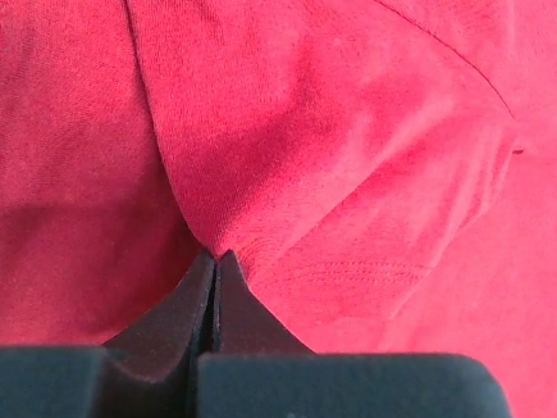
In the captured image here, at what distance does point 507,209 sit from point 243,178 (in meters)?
0.186

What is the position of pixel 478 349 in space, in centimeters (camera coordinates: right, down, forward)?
(11.9, 8.4, 31.2)

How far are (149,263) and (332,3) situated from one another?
115 mm

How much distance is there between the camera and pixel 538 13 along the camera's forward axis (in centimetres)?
25.1

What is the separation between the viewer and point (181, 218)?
178mm

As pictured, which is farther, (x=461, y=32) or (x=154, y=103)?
(x=461, y=32)

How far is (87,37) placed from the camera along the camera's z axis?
14.5 cm

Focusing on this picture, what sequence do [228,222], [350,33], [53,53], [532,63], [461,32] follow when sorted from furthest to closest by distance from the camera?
[532,63] > [461,32] > [350,33] > [228,222] > [53,53]

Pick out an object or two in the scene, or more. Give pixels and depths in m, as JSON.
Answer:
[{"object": "dark red t-shirt", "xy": [337, 113], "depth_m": 0.184}]

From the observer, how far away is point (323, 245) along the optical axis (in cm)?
20.5

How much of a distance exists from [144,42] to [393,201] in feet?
0.390

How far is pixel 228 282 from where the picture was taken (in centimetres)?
11.2

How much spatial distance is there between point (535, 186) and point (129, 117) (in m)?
0.243

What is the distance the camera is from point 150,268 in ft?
0.584

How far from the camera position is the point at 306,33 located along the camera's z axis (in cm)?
18.0

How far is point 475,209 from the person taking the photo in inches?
9.79

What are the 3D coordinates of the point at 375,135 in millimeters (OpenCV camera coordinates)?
(37, -28, 193)

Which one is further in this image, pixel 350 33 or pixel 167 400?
pixel 350 33
